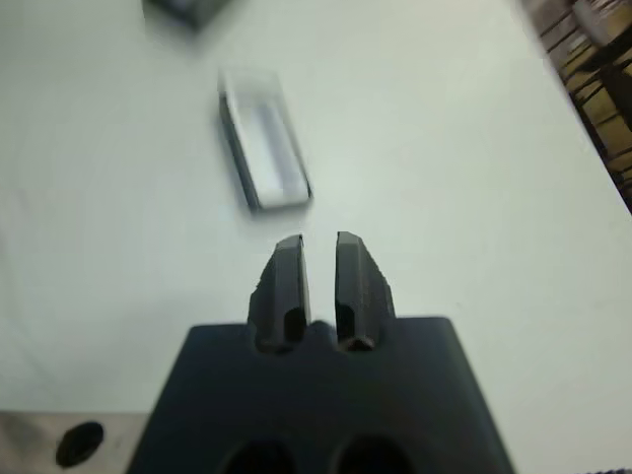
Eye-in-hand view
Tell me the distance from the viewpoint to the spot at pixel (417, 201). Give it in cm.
30.7 cm.
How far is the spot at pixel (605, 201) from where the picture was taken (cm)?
43.3 cm.
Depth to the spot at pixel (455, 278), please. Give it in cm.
28.7 cm.
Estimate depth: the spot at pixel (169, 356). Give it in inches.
7.4 in.
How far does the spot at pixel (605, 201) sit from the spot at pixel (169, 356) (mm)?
594 mm.
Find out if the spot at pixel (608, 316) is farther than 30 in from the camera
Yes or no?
No.
